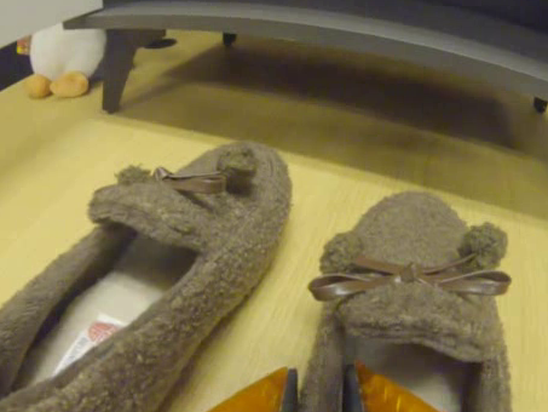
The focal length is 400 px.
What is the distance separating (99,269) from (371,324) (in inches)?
5.07

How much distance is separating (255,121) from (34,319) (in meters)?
0.28

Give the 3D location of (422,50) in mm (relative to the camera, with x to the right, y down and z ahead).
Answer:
(85, -105, 199)

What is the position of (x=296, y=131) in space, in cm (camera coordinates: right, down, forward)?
(2.0, -7.6, 34.4)

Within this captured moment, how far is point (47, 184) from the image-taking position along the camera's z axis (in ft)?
0.96

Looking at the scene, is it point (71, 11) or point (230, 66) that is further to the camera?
point (230, 66)

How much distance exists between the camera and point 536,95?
18.3 cm

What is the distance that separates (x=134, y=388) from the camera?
0.367ft

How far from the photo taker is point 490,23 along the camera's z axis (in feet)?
0.96

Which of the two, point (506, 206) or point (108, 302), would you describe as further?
point (506, 206)

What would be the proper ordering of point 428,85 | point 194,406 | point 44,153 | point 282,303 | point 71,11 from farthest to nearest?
point 428,85 → point 44,153 → point 71,11 → point 282,303 → point 194,406

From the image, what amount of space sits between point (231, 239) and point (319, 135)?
0.658 feet

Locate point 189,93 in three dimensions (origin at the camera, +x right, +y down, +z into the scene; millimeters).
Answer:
(-95, -140, 407)

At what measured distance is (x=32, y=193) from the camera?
28.3 cm

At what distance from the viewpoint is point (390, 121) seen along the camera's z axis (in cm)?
36.0

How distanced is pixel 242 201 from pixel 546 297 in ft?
0.67

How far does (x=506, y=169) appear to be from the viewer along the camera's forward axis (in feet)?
1.00

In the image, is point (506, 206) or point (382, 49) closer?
point (382, 49)

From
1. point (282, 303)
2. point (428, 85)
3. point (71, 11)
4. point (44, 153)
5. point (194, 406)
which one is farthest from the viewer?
point (428, 85)

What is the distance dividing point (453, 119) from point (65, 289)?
1.264 feet

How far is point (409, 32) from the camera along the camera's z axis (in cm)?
22.0

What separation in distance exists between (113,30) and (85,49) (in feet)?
0.42

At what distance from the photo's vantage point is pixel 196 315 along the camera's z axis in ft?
0.47
